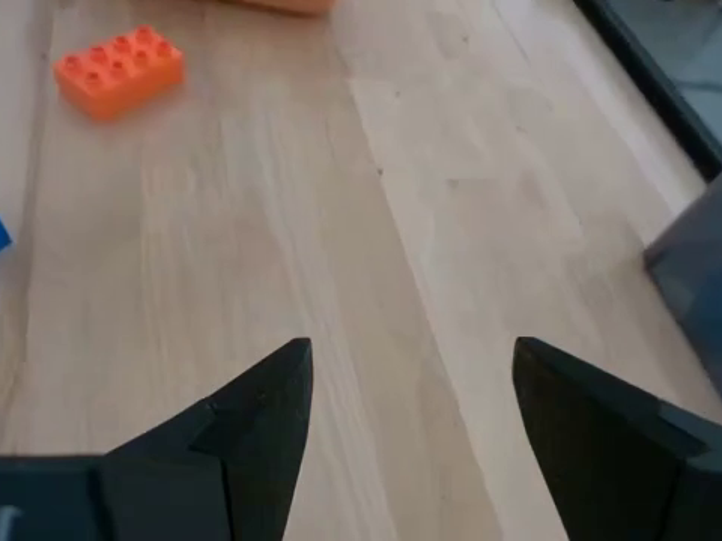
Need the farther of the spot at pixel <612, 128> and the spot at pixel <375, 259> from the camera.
the spot at pixel <612, 128>
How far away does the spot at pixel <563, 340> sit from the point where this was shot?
11.0 inches
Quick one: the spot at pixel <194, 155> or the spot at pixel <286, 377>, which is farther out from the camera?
the spot at pixel <194, 155>
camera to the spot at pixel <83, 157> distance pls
10.2 inches
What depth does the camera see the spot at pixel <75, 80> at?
10.3 inches
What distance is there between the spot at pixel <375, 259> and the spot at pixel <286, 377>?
7.6 inches
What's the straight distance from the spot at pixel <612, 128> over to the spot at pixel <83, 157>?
15.7 inches
